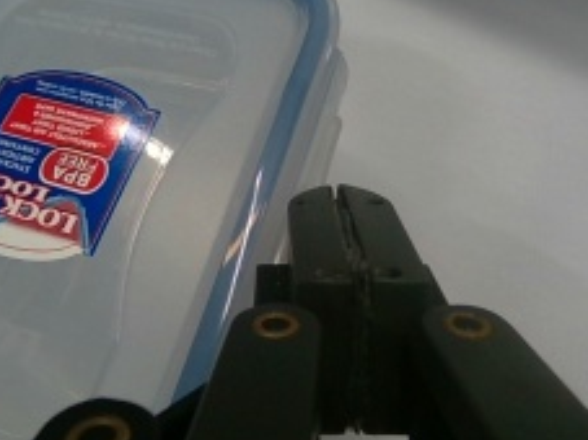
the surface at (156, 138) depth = 0.153 metres.
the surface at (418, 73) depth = 0.166 metres.
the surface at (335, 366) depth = 0.078 metres.
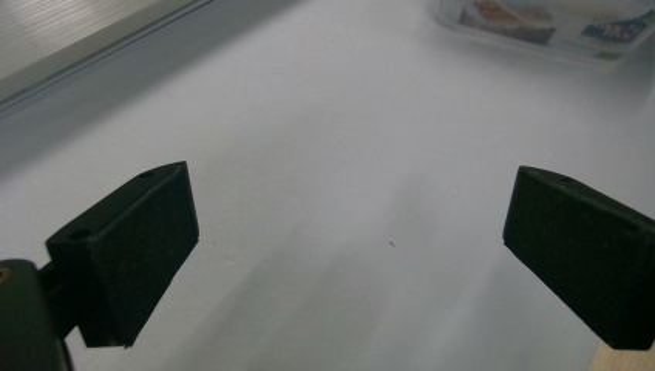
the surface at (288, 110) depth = 0.174 metres.
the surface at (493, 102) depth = 0.180 metres.
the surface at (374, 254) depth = 0.136 metres.
